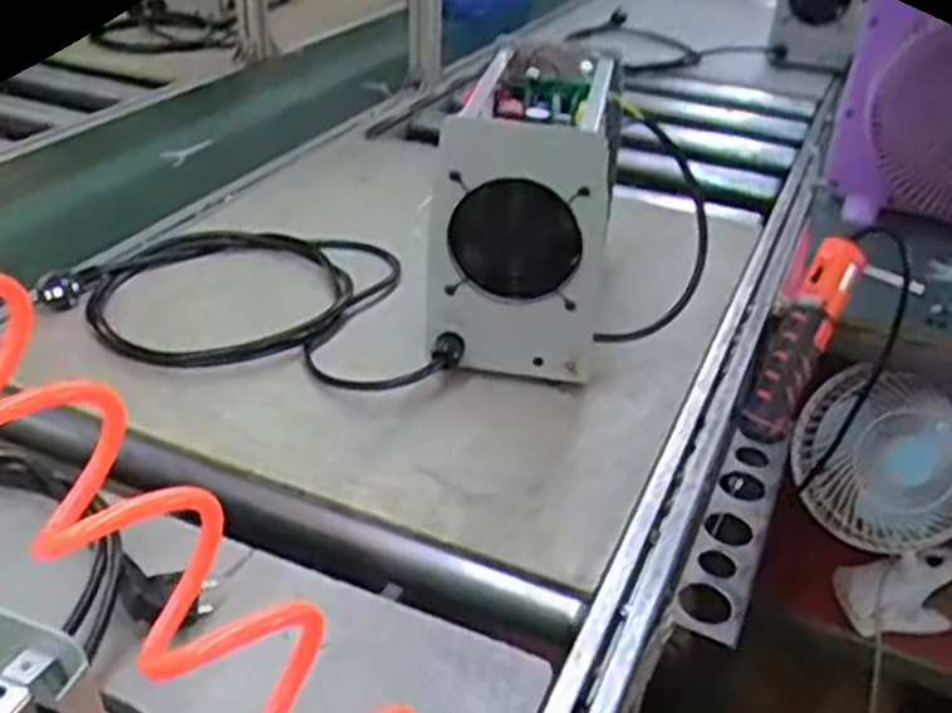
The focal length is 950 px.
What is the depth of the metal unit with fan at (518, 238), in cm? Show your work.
Edge pixels: (540, 43), (500, 373)
Physical size: about 32.1 cm
Apparent size = sqrt((540 - 500)^2 + (373 - 43)^2) = 332 px
Distance = focal length * physical size / apparent size = 950 * 32.1 / 332 = 91.9 cm
